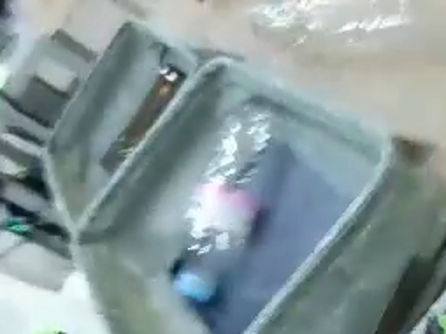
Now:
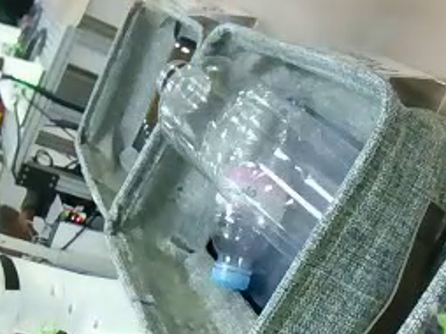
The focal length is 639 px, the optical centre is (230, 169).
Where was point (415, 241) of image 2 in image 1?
[396, 289]
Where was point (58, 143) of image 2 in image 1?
[10, 150]
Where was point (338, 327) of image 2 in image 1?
out of view
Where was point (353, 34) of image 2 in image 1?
[346, 86]
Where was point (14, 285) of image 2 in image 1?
out of view
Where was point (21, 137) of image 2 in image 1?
out of view
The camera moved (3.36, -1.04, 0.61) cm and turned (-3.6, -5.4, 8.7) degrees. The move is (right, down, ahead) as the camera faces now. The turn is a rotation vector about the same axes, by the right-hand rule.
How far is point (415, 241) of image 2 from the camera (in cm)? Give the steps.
Same point in image 1: (396, 289)
Lens distortion: too large to triangulate
Depth ≈ 34.6 cm
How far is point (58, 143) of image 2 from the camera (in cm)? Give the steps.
Same point in image 1: (10, 150)
Lens distortion: too large to triangulate
Depth ≈ 240.5 cm
